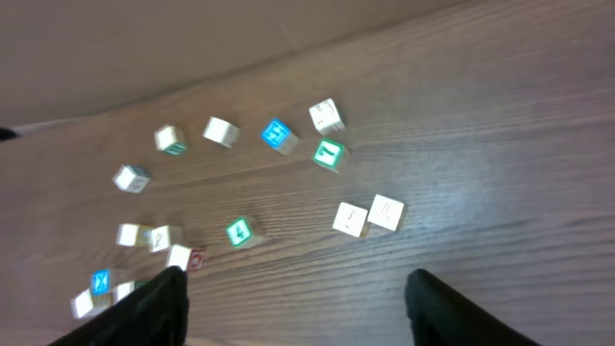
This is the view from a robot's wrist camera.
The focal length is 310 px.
**Question:** With the gripper fingers opening to 7 centimetres, is the whitish cube near 387,208 too wide to fit between them? Answer in JSON.
**Answer:** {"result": false}

**Question:** On screen, is the whitish cube near 387,208 positioned down or up compared with the letter cube near 279,137? Answer in JSON.
**Answer:** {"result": "down"}

**Question:** Which horizontal direction in the frame leads the whitish cube near 387,208 to the letter cube near 279,137? Answer in JSON.
**Answer:** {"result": "left"}

**Question:** Is a finger opening of 5 centimetres too small for the letter cube near 279,137? Answer in JSON.
**Answer:** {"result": false}

